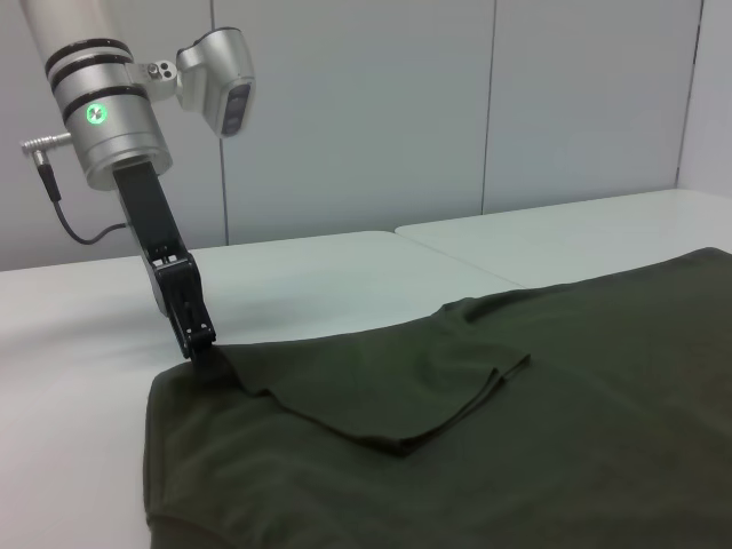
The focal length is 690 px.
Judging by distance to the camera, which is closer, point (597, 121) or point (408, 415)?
point (408, 415)

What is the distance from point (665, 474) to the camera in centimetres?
38.4

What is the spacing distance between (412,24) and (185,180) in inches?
14.28

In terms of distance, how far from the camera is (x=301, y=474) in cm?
37.7

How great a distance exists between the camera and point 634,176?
1159 millimetres

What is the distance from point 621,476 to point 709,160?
2.989 ft

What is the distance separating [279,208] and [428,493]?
618mm

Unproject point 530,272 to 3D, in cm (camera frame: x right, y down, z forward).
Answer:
(17.1, -0.4, 75.3)

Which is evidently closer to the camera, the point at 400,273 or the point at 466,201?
the point at 400,273

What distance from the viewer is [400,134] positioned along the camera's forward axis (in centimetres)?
96.8

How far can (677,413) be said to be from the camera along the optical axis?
44.9 centimetres

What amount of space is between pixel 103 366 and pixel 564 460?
1.115 ft

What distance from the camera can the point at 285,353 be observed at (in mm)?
526

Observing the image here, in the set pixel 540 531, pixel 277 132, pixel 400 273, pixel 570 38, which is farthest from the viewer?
pixel 570 38

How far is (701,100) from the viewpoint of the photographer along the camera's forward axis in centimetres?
113.1

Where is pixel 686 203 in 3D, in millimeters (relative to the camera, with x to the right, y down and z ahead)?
(492, -115, 1096)

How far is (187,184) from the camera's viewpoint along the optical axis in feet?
2.85

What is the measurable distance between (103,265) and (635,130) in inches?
32.96

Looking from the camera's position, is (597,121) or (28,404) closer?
(28,404)

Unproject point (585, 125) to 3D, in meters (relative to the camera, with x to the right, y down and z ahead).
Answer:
(0.331, -0.236, 1.088)

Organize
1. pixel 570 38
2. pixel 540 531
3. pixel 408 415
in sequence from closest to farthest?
pixel 540 531 → pixel 408 415 → pixel 570 38

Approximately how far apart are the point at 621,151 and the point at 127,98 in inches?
33.96

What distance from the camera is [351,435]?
415mm
